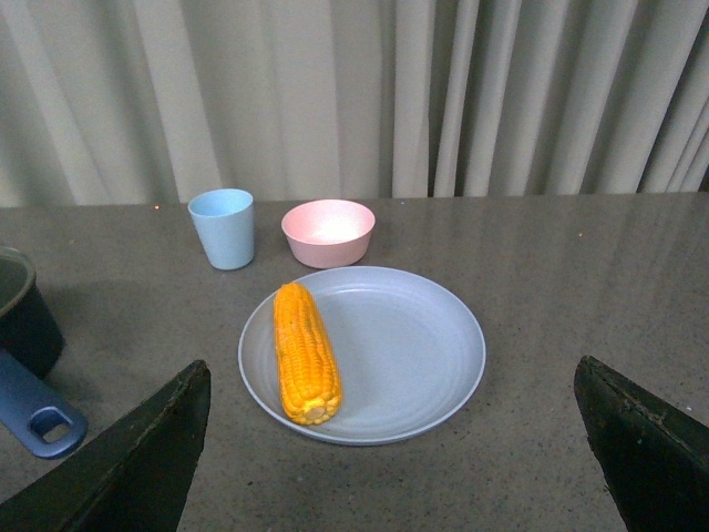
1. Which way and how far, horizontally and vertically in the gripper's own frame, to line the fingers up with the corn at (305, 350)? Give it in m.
0.049 m left, then 0.167 m down
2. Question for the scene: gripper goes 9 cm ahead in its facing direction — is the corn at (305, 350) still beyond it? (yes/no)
Yes
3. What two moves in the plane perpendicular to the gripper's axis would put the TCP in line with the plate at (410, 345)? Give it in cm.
4.4 cm right, then 20.4 cm down
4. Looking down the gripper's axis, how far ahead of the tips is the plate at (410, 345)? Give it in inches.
~10.1 in
